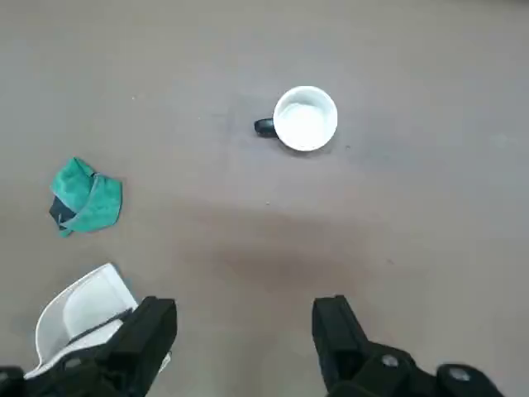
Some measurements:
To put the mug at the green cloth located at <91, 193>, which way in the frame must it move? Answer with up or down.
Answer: down
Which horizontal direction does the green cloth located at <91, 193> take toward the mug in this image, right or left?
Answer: right
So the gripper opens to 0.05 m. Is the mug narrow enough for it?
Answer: nope
